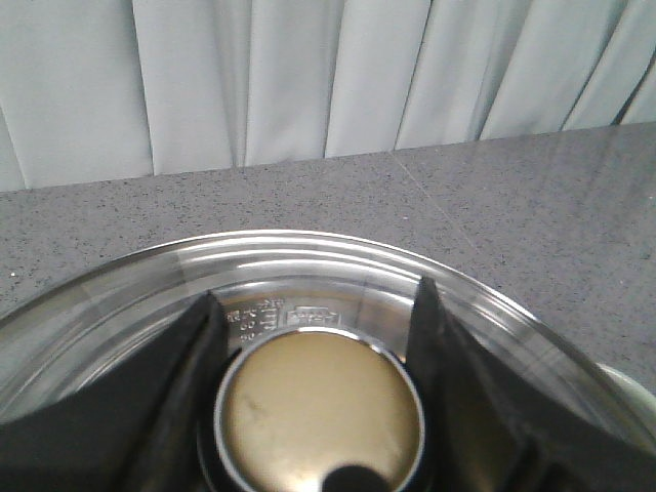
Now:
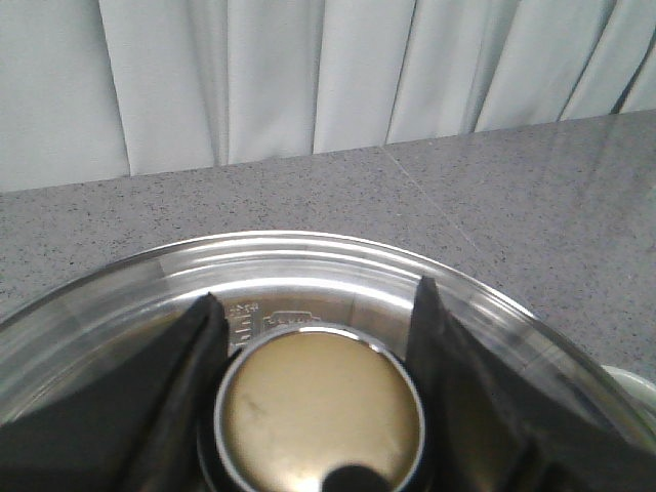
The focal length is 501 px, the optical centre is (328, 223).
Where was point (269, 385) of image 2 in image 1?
moved
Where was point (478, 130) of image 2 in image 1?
[483, 138]
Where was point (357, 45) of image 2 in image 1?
[370, 56]
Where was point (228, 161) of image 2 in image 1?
[245, 163]
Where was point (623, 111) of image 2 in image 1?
[623, 123]
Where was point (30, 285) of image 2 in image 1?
[64, 275]
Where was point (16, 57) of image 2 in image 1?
[55, 63]
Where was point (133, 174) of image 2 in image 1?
[157, 174]
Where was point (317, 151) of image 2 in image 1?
[329, 155]
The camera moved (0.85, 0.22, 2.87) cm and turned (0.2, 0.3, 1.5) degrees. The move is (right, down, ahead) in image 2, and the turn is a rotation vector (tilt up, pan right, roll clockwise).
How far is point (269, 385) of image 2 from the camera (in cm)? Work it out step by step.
In image 1: it moved, so can't triangulate
Depth ≈ 9.6 cm
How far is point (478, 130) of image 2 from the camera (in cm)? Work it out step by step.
In image 1: (483, 138)
Lens distortion: small
Without the rotation = (483, 138) rotated by (-0.2, -0.3, -1.5) degrees = (478, 136)
Shift in y = 136 - 130 = 6 px, too small to triangulate
Depth ≈ 63.6 cm
